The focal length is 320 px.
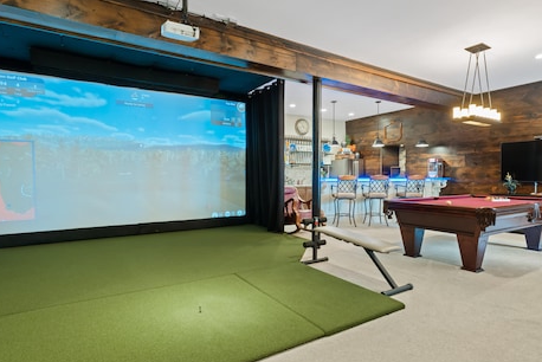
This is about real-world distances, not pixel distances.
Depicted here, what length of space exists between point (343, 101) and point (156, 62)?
4.95 m

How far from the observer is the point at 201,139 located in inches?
248

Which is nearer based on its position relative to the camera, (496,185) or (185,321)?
(185,321)

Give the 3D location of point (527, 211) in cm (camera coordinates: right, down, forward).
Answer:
(322, 38, 405)

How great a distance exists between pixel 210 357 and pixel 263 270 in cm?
175

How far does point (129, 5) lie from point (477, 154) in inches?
294

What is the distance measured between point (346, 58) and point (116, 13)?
11.3ft

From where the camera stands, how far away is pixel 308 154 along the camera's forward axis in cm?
1024

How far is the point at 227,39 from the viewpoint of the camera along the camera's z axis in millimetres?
4040

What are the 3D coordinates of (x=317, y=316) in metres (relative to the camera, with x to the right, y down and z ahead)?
(0.36, 1.05, 2.48)

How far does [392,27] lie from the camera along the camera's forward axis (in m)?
4.13

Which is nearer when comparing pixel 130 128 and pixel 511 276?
pixel 511 276

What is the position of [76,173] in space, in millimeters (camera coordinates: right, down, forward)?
(-3195, -129, 5171)

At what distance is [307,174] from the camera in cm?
1025

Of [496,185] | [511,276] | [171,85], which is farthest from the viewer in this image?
[496,185]

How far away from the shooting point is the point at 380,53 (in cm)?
500

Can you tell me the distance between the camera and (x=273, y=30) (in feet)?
13.8

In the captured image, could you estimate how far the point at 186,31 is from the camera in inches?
126

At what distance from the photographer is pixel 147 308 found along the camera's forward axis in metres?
2.61

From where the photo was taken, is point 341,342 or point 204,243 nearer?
point 341,342

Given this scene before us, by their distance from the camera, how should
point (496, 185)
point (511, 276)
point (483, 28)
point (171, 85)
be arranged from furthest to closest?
point (496, 185)
point (171, 85)
point (483, 28)
point (511, 276)

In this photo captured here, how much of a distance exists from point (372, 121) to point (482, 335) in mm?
8581

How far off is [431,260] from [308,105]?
5632mm
